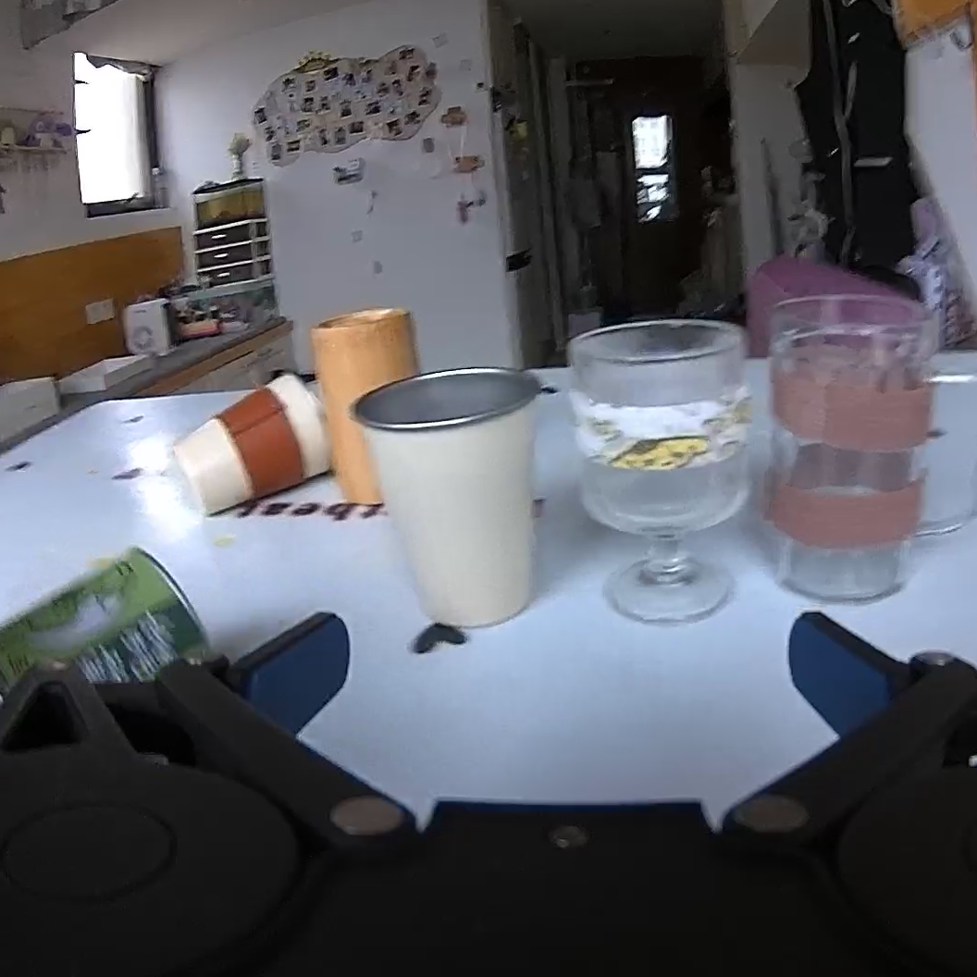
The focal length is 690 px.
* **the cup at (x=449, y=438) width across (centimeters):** 6
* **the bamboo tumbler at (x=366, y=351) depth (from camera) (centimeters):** 40
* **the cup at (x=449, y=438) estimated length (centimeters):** 12
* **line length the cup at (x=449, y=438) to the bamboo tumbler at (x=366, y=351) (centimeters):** 17
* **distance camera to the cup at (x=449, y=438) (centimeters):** 26
